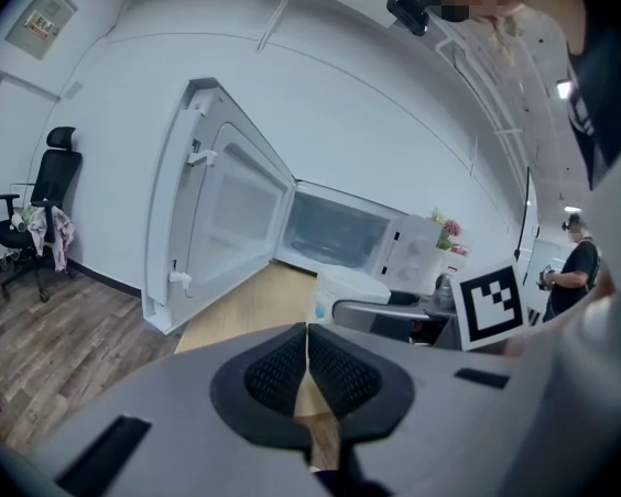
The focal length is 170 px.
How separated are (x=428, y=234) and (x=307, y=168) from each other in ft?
2.958

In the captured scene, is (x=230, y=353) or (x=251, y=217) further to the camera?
(x=251, y=217)

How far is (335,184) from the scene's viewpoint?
113.8 cm

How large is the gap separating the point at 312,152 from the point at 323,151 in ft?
0.270

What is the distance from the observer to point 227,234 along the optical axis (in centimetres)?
22.1

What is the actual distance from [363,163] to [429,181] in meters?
0.813

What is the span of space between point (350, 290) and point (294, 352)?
0.334 feet

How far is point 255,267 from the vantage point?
36.4 centimetres

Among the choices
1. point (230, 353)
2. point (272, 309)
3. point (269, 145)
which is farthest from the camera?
point (272, 309)

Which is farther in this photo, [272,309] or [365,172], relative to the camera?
[365,172]

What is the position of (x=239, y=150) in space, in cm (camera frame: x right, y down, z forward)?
(-8.2, -11.4, 16.6)

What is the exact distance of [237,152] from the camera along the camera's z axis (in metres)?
0.167

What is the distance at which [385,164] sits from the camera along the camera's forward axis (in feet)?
3.969

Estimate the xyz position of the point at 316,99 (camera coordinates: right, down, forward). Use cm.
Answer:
(5.0, -107.5, 94.7)

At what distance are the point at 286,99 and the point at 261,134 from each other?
112.5 centimetres

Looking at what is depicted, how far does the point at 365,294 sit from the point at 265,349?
0.128 meters

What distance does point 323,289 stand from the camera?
189mm

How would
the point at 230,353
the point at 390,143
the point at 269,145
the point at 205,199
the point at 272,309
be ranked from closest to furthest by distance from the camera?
the point at 230,353 → the point at 205,199 → the point at 269,145 → the point at 272,309 → the point at 390,143

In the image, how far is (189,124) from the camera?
0.094 metres

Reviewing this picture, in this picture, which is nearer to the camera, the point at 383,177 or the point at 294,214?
the point at 294,214

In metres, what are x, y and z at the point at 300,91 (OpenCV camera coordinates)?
(-0.068, -1.113, 0.903)

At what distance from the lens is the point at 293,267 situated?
51.7cm

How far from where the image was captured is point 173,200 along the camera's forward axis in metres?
0.106
